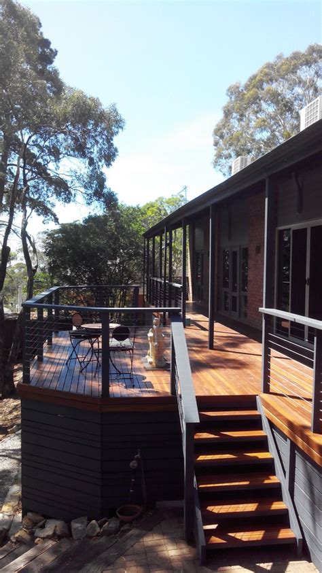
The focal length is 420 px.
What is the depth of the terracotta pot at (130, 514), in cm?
433.6
